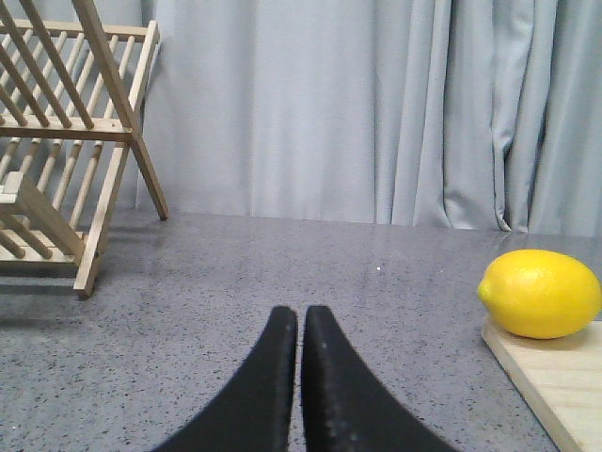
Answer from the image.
Looking at this photo, what's the depth of the spot at pixel (x=447, y=285)? Tell me briefly. About 49.1 centimeters.
Does the spot at pixel (x=407, y=79) fall at a range of less than 39 centimeters from the camera? (yes/no) No
distance camera the spot at pixel (x=123, y=293)
Tell me briefly. It's about 43.8 centimeters away.
Say the depth of the spot at pixel (x=506, y=41). Tell me briefly. Approximately 64.6 centimeters.
Is the camera closer to the spot at pixel (x=83, y=282) than to the spot at pixel (x=391, y=53)? (yes/no) Yes
Please compute the straight-line distance between the spot at pixel (x=83, y=282) and the spot at pixel (x=447, y=285). Tell me briefly. Straight line: 35.7 centimeters.
